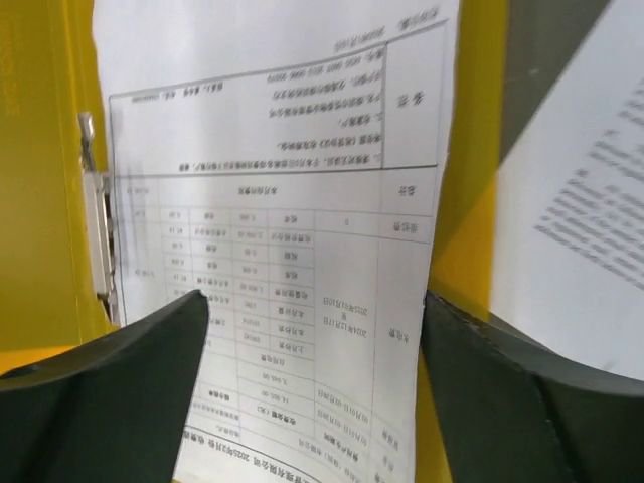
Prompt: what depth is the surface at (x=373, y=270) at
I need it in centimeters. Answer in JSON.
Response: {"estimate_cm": 19.0}

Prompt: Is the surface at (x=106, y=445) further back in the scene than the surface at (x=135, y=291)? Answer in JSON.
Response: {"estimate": false}

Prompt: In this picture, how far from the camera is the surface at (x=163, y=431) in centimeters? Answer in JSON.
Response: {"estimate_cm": 10.6}

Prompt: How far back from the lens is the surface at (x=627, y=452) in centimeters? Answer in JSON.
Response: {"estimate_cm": 5.4}

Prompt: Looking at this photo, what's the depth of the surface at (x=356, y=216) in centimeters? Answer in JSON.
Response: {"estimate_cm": 19.0}

